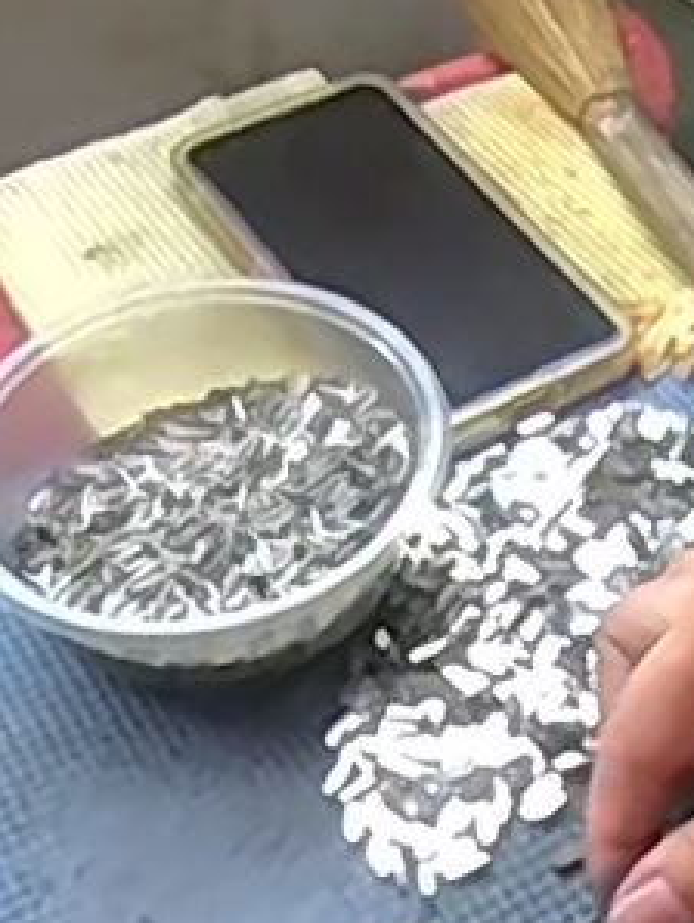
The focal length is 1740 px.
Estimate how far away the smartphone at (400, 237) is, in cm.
50.4
